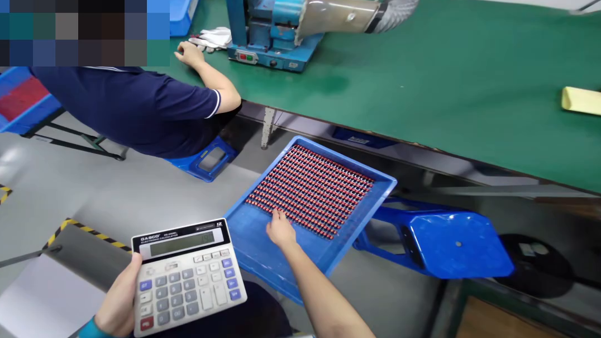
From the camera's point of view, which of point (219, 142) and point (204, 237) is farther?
point (219, 142)

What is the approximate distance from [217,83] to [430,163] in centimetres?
135.2

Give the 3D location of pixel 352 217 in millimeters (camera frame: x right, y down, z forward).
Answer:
(157, 214, 697)

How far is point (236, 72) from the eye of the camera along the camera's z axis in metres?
0.597

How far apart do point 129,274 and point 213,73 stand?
651 millimetres

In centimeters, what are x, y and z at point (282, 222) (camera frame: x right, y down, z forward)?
(-5.5, 20.3, 52.7)

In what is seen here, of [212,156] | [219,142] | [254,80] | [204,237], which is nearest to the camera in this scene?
[204,237]

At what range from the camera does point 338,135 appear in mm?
1230

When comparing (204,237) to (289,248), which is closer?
(204,237)

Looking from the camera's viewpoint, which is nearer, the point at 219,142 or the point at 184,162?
the point at 184,162

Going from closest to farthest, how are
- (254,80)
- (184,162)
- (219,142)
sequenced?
(254,80)
(184,162)
(219,142)

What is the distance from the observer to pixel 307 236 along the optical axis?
64.3 centimetres

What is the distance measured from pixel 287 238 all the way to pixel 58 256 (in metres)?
1.837

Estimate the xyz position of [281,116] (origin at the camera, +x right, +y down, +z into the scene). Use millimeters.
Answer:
(-122, -456, 1152)

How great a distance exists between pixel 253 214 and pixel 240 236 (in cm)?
10.3

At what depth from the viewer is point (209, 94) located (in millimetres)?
394

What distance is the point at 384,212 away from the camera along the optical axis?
43.86 inches

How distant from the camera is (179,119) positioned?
0.390 meters

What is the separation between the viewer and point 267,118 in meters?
0.753

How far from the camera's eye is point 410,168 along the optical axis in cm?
145.9

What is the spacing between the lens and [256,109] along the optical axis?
3.699 ft

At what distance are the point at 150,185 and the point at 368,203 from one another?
1.335m

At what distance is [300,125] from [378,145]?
49.2 centimetres
